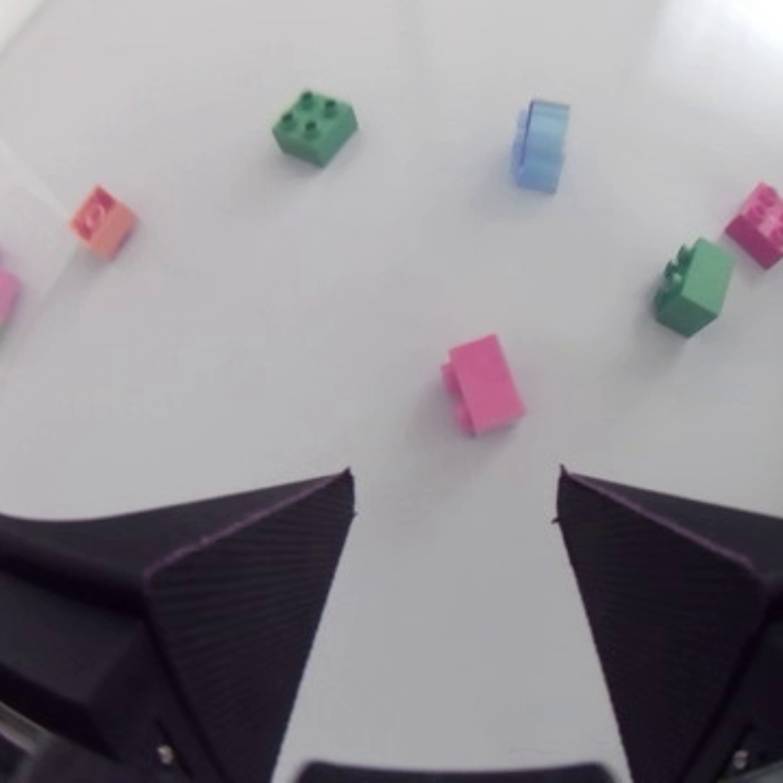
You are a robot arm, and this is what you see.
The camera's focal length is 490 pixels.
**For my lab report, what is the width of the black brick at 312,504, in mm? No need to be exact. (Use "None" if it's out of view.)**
None

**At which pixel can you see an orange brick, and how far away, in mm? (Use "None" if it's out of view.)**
101,218, 214 mm

